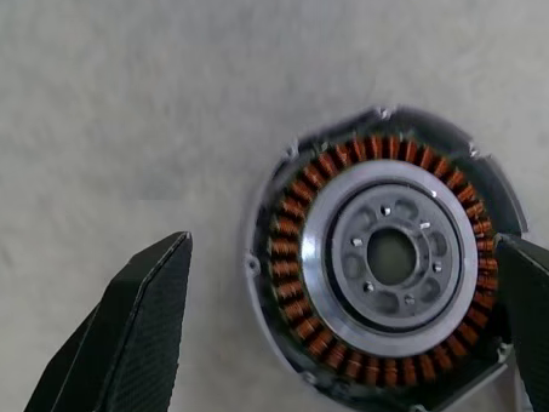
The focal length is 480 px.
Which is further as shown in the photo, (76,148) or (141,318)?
(76,148)

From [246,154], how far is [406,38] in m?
0.081

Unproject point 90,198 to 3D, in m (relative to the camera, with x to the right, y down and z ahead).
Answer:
(-0.055, -0.002, 0.146)

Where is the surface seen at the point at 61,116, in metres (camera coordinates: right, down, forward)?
(-0.066, -0.028, 0.149)

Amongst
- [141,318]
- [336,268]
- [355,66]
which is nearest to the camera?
[141,318]

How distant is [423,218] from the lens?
134 mm

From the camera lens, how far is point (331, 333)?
131 mm

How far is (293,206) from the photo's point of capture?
0.135 m

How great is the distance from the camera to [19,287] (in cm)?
13.7

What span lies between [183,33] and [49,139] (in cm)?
5.7

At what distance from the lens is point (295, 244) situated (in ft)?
0.439

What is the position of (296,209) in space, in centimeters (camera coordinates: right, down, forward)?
(0.6, 0.1, 13.5)

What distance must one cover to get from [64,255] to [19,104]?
49 millimetres

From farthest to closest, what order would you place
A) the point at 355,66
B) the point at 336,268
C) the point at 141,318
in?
the point at 355,66
the point at 336,268
the point at 141,318

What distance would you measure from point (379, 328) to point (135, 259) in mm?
72

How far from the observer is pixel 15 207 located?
0.141m

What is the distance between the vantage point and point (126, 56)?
0.158 m

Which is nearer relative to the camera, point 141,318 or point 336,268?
point 141,318

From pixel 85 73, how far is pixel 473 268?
13.3 cm

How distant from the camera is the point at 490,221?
0.451 feet

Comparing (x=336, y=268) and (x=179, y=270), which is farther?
(x=336, y=268)

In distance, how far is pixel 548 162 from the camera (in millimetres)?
179

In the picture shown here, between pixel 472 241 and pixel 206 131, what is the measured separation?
0.290 ft
